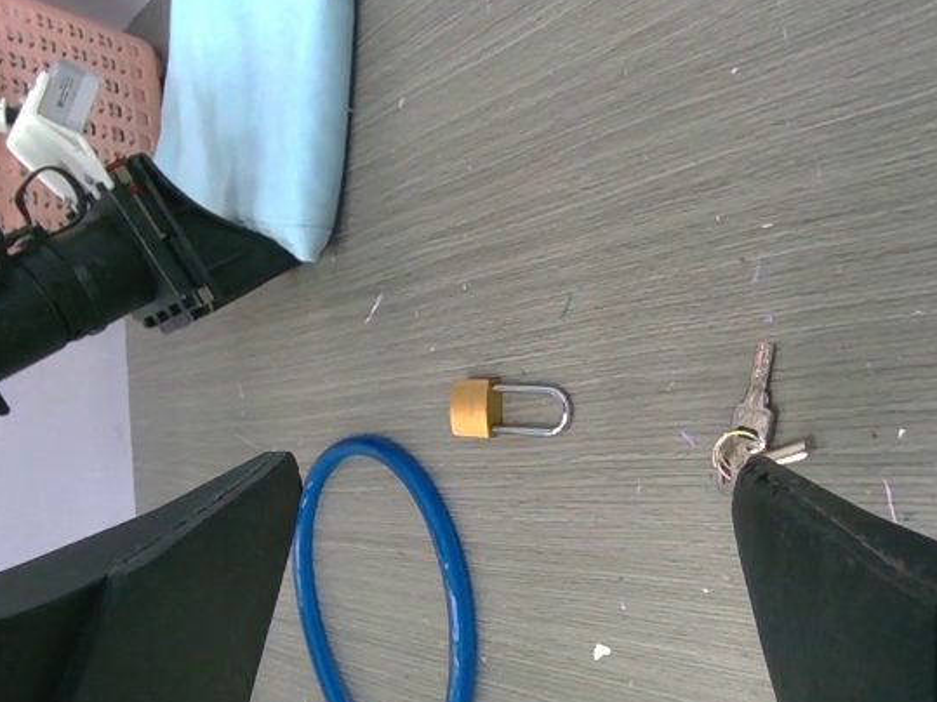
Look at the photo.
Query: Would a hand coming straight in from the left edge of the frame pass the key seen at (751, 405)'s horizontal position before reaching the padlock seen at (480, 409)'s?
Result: no
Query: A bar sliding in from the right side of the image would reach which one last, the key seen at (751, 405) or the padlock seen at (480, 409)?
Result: the padlock
